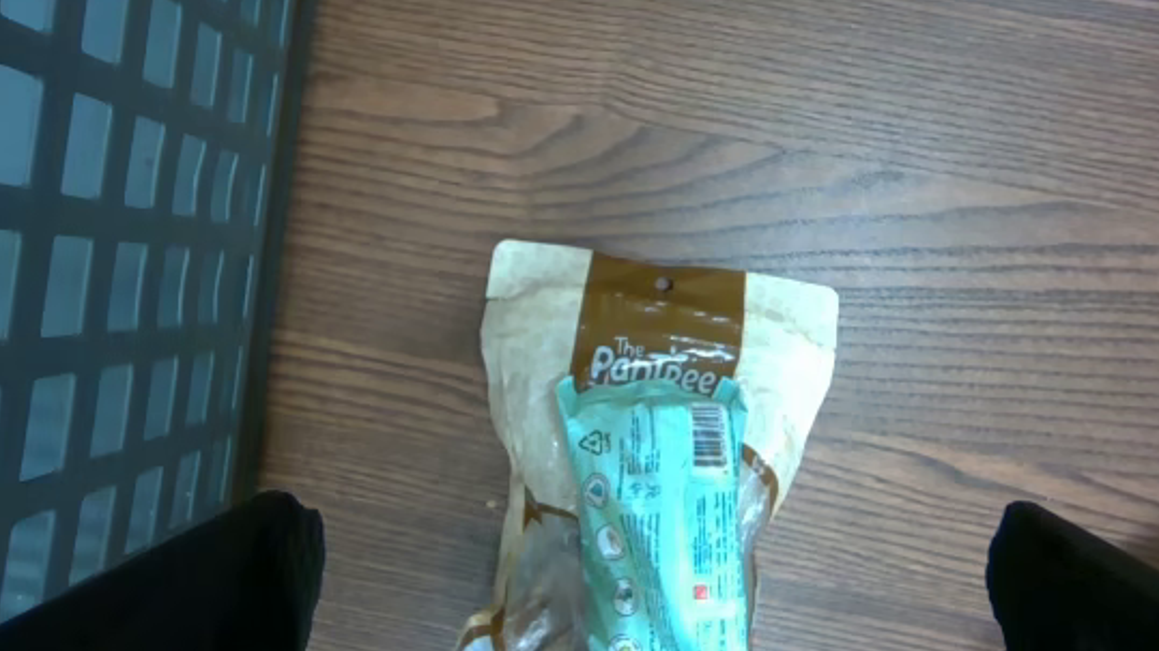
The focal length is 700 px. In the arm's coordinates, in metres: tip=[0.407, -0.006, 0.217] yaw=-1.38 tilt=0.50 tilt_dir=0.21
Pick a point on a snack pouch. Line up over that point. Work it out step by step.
Snack pouch: at (663, 342)
Where the gripper would land: (647, 391)
Error right in the picture ≈ 0.006 m
Error up in the picture ≈ 0.019 m
Picture right, in the arm's axes = (cos(yaw), sin(yaw)) = (cos(-1.38), sin(-1.38)) = (0.190, -0.982)
Picture up, in the arm's axes = (-sin(yaw), cos(yaw)) = (0.982, 0.190)
Move = error right · picture right + error up · picture up = 0.006 · (0.190, -0.982) + 0.019 · (0.982, 0.190) = (0.020, -0.002) m
New position = tip + move = (0.407, -0.006) + (0.020, -0.002) = (0.427, -0.008) m
Length of the move = √(0.020² + (-0.002)²) = 0.02010 m
Lined up already (within 0.02 m)? 0.02010 ≥ 0.02, so no
